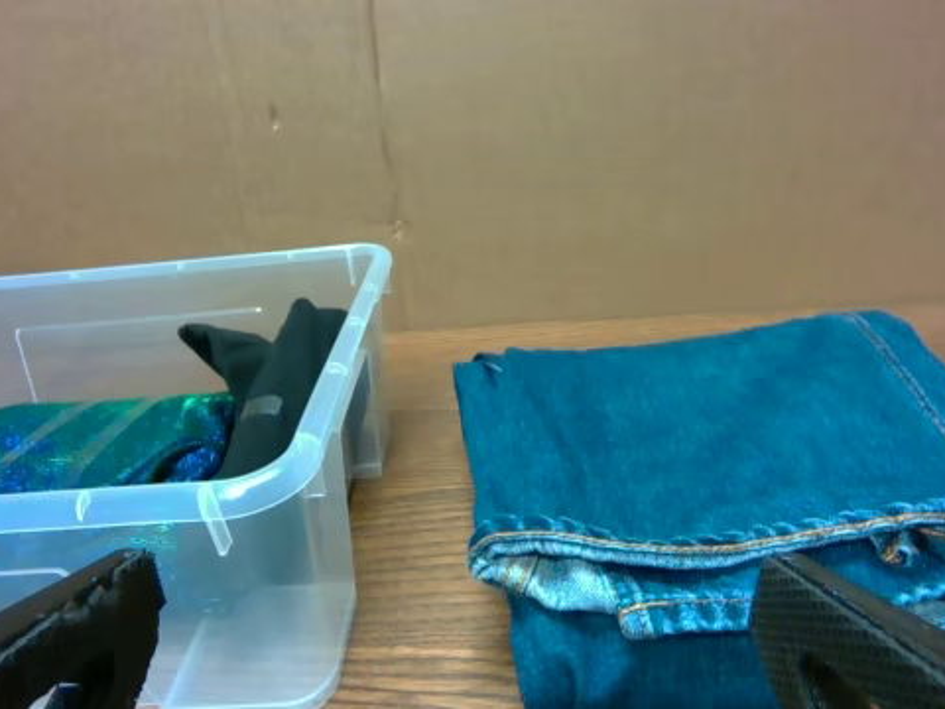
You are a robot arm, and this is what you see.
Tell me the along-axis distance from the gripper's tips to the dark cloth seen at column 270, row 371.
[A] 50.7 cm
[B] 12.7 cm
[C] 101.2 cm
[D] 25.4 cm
[D] 25.4 cm
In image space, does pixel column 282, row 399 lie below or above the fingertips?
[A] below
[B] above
[B] above
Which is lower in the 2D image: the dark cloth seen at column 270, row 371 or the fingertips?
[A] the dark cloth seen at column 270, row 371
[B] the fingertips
[B] the fingertips
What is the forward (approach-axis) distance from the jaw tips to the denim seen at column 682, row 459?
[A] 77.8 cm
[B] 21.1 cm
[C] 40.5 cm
[B] 21.1 cm
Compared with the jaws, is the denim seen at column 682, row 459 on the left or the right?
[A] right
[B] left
[A] right
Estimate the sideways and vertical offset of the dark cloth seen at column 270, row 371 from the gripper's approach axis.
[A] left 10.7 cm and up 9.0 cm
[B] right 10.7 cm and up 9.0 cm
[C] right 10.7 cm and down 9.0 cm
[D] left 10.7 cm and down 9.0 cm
[D] left 10.7 cm and down 9.0 cm
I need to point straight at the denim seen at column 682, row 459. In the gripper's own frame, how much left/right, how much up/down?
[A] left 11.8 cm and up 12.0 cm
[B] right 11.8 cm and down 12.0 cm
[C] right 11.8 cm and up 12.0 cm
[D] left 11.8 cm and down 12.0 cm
[B] right 11.8 cm and down 12.0 cm
